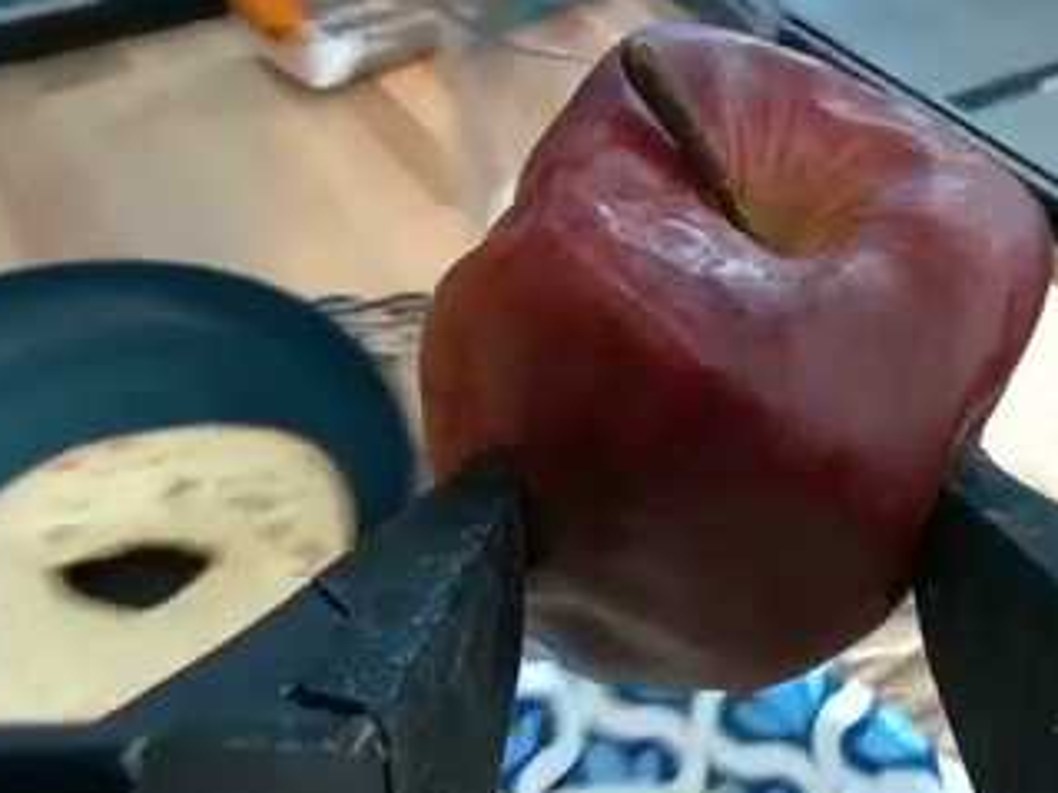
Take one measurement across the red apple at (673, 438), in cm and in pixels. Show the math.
Actual size: about 6.7 cm
Edge pixels: (567, 661), (847, 78)
Apparent size = sqrt((847 - 567)^2 + (661 - 78)^2) = 647 px
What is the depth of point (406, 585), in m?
0.073
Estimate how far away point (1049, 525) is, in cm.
8.4
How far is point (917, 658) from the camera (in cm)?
29.2
